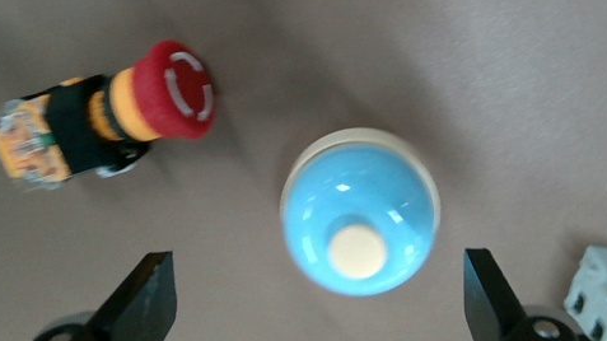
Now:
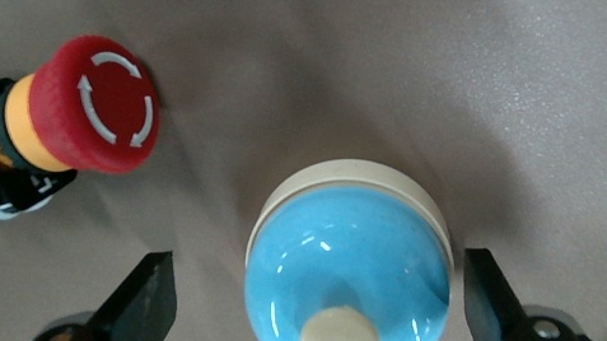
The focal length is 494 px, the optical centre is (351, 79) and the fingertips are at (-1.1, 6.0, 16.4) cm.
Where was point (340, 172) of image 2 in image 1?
[350, 136]
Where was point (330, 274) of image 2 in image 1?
[347, 205]
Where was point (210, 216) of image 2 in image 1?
[252, 176]
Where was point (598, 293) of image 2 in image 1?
[546, 224]
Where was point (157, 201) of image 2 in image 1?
[210, 165]
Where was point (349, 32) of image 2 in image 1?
[338, 32]
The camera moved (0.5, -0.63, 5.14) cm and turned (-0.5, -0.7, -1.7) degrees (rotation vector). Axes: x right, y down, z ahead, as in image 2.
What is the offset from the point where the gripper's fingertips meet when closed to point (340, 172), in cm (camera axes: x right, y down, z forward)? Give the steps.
In image 1: (350, 136)
Lens distortion: small
Without the rotation = (350, 136) rotated by (0.5, 0.7, 1.7) degrees = (354, 132)
Disparity in y = 132 - 172 = -40 px
Pixels from centre = 132 - 79 = 53 px
Depth = (focal length · move down - pixels from centre · move ahead) / disparity = (494 · (-0.63) - 53 · 5.14) / (-40) = (-311.22 - 272.42) / (-40) = -583.64 / (-40) = 14.6 cm
Right of the camera = (x - centre x) · depth / focal length = (340 - 351) · 14.6 / 494 = -0.3 cm
Down from the camera = (y - centre y) · depth / focal length = (172 - 79) · 14.6 / 494 = 2.7 cm
Offset = (right, down, depth) - fingertips = (-0.3, 2.7, 14.6) - (-1.1, 6.0, 16.4) = (0.8, -3.3, -1.8) cm
Between the fingers? no
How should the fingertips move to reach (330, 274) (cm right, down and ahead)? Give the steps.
In image 1: (347, 205)
Lens distortion: small
Without the rotation = (347, 205) rotated by (0.5, 0.7, 1.7) degrees = (349, 200)
Disparity in y = 200 - 274 = -74 px
Pixels from centre = 200 - 79 = 121 px
Depth = (focal length · move down - pixels from centre · move ahead) / disparity = (494 · (-0.63) - 121 · 5.14) / (-74) = (-311.22 - 621.94) / (-74) = -933.16 / (-74) = 12.6 cm
Right of the camera = (x - centre x) · depth / focal length = (330 - 351) · 12.6 / 494 = -0.5 cm
Down from the camera = (y - centre y) · depth / focal length = (274 - 79) · 12.6 / 494 = 5.0 cm
Offset = (right, down, depth) - fingertips = (-0.5, 5.0, 12.6) - (-1.1, 6.0, 16.4) = (0.6, -1.0, -3.8) cm
Between the fingers? maybe
